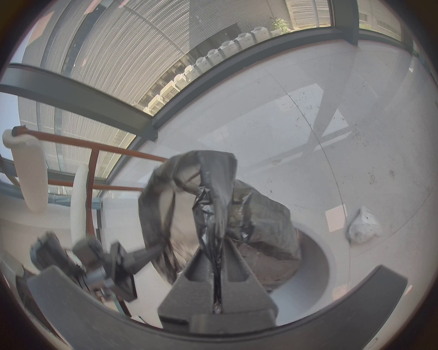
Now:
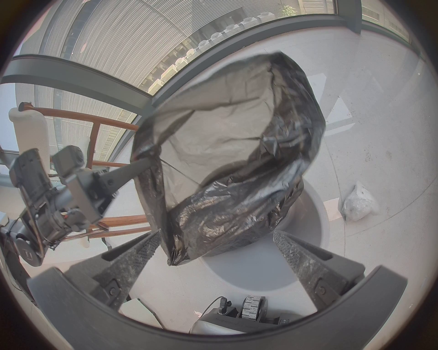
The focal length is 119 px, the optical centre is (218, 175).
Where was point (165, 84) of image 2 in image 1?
[166, 104]
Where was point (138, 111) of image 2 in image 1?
[137, 132]
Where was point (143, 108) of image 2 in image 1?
[143, 129]
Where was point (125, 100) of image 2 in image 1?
[124, 121]
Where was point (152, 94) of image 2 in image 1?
[153, 114]
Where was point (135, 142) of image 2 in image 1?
[144, 205]
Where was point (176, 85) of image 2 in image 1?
[176, 106]
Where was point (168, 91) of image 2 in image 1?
[168, 112]
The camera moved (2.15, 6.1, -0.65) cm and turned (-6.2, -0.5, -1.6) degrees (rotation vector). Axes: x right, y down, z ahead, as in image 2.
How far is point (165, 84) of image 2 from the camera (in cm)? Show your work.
In image 1: (166, 104)
Lens distortion: too large to triangulate
Depth ≈ 63.1 cm
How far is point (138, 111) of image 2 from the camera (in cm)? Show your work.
In image 1: (137, 132)
Lens distortion: too large to triangulate
Depth ≈ 64.7 cm
